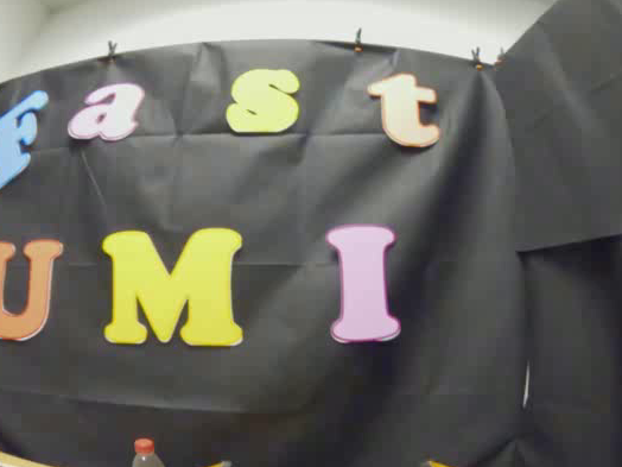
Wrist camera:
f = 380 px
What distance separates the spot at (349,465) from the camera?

785 millimetres

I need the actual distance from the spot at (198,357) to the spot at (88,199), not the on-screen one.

575 millimetres

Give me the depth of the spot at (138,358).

831 millimetres

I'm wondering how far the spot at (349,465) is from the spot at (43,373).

873 millimetres

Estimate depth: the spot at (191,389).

814 millimetres

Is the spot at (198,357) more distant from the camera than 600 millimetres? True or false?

true

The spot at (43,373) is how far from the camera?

776 millimetres

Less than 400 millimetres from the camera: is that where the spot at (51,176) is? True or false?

false

